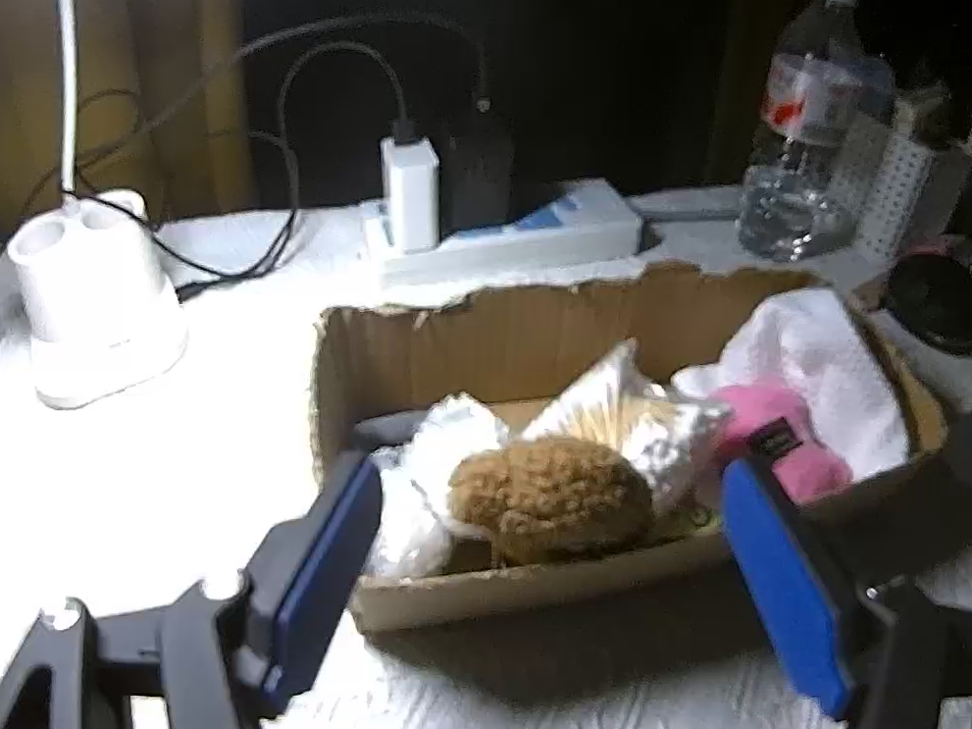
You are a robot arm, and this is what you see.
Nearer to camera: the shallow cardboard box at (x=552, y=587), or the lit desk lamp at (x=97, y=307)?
The shallow cardboard box, by the look of it.
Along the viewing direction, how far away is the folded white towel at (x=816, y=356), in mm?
Roughly 254 millimetres from the viewpoint.
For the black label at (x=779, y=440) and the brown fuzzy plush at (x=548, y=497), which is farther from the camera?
Probably the black label.
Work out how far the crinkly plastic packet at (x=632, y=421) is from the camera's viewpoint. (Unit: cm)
Its depth is about 23.4 centimetres.
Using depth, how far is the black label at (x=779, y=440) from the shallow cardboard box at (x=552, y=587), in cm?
Close to 11.9 centimetres.
